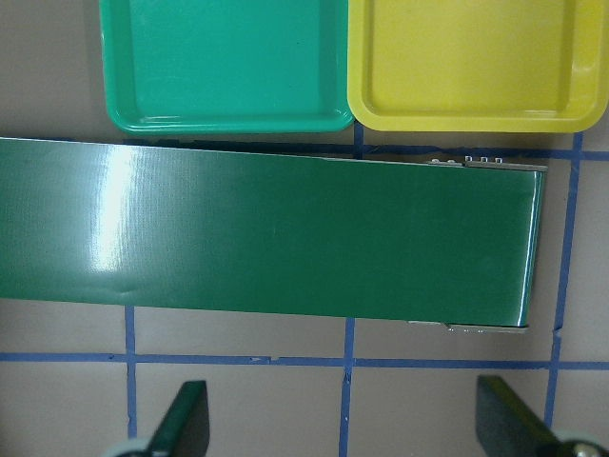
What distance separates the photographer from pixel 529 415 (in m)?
0.118

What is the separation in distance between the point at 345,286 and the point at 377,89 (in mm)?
206

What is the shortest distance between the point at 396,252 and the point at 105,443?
40.4cm

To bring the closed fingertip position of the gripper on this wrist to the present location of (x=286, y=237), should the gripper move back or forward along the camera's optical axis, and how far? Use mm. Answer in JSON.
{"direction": "forward", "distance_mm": 250}

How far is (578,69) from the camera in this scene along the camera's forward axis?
451 millimetres

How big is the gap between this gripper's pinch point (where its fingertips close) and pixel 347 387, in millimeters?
370

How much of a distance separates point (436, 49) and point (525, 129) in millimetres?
122

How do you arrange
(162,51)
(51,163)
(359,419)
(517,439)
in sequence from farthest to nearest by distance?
(359,419) > (162,51) > (51,163) > (517,439)

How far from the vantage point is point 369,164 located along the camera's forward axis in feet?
1.317

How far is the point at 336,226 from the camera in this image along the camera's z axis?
0.409 metres

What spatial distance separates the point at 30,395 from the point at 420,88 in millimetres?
551

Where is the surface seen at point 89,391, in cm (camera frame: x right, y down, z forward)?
(-24.7, 18.6, 50.4)

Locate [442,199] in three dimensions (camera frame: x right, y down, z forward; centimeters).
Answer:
(12.4, -2.7, 40.6)

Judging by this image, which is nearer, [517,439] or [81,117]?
[517,439]

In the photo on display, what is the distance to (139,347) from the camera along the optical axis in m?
0.497

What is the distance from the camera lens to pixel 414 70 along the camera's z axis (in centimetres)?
45.8

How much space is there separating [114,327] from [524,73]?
1.703 ft

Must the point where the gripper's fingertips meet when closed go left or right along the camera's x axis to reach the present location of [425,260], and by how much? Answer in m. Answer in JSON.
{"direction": "right", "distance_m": 0.100}

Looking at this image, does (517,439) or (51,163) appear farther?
(51,163)

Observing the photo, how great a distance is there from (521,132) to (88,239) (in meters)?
0.449

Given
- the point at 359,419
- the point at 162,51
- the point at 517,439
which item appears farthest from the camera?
the point at 359,419

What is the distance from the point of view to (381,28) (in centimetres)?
45.1

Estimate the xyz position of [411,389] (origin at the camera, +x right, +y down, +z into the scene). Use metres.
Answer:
(0.121, 0.185, 0.508)

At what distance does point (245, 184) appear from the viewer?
0.403 m

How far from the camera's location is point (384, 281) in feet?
1.365

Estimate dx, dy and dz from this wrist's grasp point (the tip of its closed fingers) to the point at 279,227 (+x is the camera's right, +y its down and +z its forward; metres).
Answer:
(-0.037, -0.059, 0.248)

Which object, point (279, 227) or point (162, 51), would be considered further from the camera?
point (162, 51)
